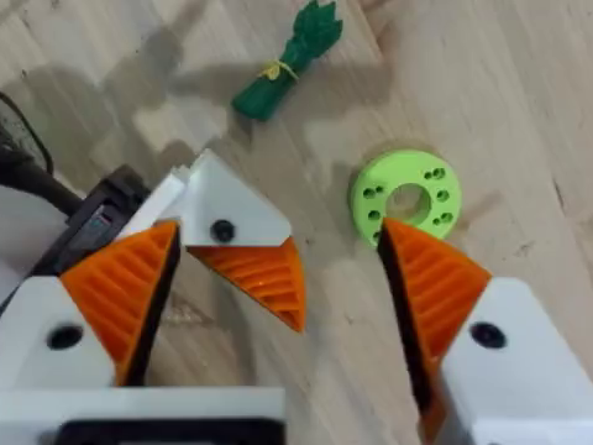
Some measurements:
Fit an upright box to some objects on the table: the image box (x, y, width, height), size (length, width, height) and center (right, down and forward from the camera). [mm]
- lime green plastic ring: [351, 150, 111, 96], [88, 74, 21], [88, -24, 379] mm

